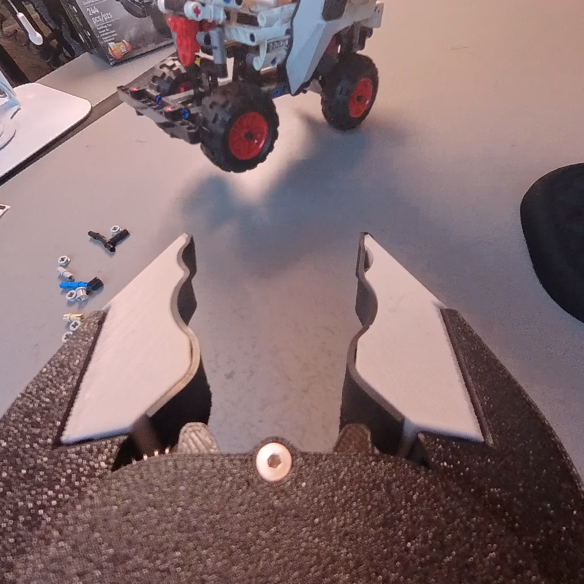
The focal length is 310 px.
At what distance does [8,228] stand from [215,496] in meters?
0.334

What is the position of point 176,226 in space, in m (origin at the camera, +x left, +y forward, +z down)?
(0.095, 0.244, -0.055)

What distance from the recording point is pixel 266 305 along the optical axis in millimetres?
203

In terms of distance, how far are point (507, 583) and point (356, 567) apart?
0.77 inches

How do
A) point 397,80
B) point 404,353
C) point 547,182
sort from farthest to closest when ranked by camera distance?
point 397,80 > point 547,182 > point 404,353

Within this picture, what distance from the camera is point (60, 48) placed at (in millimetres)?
1747

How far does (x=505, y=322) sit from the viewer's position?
0.182 metres

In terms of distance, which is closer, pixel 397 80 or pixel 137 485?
pixel 137 485

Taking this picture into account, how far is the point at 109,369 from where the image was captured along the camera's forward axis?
73 mm

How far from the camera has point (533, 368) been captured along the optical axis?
0.170 meters

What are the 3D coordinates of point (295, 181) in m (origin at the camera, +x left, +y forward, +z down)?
(-0.002, 0.253, -0.095)

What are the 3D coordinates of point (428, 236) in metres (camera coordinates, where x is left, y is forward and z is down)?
(-0.095, 0.214, -0.040)

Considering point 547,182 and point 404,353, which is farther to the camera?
point 547,182

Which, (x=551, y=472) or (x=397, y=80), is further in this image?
(x=397, y=80)

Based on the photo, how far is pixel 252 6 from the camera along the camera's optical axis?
0.528 ft

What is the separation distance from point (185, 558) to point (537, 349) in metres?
0.197

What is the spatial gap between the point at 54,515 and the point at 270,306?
6.14 inches

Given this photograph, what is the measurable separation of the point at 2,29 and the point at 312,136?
3592 mm

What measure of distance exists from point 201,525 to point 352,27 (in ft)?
0.905

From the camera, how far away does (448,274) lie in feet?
0.656

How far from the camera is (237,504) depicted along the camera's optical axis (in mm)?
50

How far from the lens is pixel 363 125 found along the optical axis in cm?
27.7

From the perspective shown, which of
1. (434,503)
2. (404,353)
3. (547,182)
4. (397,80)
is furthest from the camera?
(397,80)
